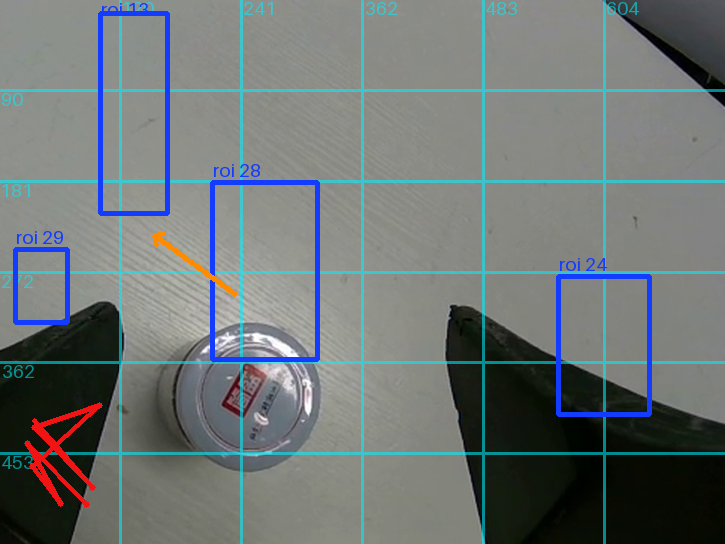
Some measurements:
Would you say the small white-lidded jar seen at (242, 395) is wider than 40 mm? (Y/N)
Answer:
Y
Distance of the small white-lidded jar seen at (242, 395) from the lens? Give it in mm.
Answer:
Approx. 243 mm
